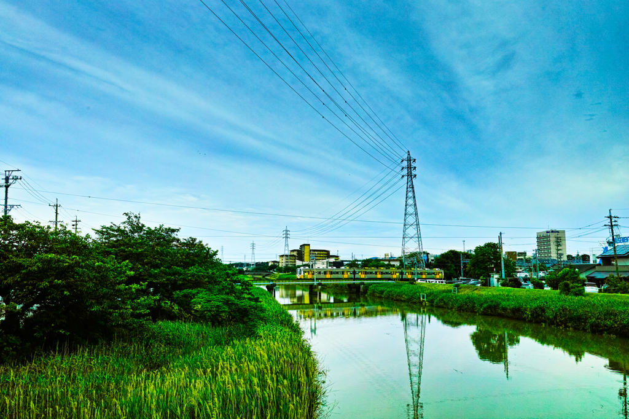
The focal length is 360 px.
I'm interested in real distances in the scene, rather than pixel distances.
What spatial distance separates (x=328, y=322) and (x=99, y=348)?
63.6ft

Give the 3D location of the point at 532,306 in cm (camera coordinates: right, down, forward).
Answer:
(1441, 640, 2406)

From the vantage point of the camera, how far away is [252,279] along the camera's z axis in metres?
51.3

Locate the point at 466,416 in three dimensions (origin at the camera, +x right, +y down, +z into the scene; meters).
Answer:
(3.94, 5.36, 9.42)

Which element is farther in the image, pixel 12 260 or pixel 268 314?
pixel 268 314

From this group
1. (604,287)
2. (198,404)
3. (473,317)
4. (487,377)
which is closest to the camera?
(198,404)

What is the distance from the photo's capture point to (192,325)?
46.4ft

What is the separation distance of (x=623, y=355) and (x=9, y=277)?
21.5 meters

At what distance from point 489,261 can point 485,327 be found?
3945 cm

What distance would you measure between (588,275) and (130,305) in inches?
2266

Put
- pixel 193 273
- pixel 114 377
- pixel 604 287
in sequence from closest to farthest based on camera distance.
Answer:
pixel 114 377
pixel 193 273
pixel 604 287

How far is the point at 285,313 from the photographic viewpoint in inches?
822

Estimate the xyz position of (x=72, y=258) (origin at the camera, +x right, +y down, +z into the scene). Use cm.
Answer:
(-631, 129, 948)

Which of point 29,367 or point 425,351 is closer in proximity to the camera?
point 29,367

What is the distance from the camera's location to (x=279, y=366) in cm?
875

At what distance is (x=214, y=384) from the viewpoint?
7.52m

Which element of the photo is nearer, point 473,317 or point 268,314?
point 268,314

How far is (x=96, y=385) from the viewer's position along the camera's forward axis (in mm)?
7820

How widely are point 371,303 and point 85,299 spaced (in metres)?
36.1

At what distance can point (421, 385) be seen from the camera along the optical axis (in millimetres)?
11922

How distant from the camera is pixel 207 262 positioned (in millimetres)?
20531

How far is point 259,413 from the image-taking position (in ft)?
22.2

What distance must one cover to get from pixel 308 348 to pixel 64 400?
7078mm
